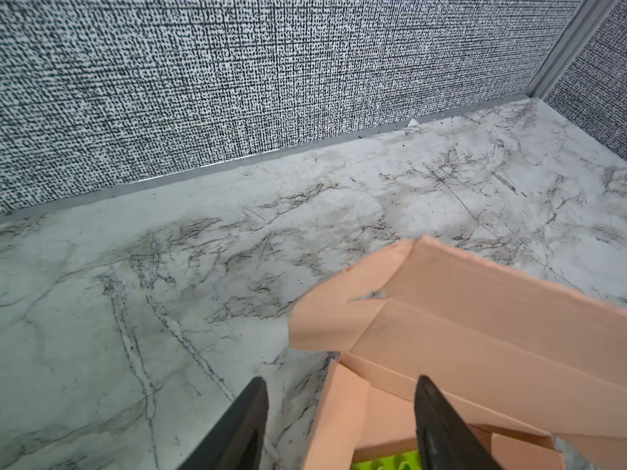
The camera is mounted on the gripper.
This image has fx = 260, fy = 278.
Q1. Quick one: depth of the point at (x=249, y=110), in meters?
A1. The camera is 0.334 meters from the point at (x=249, y=110).

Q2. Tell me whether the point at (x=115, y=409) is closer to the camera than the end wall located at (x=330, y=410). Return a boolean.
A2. false

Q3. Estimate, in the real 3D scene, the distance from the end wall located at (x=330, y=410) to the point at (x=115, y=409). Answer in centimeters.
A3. Estimated: 15.2 centimeters.

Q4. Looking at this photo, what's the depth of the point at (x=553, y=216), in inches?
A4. Maybe 13.0 inches.

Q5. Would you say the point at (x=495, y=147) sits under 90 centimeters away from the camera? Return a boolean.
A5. true

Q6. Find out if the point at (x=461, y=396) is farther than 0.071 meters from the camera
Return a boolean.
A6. true

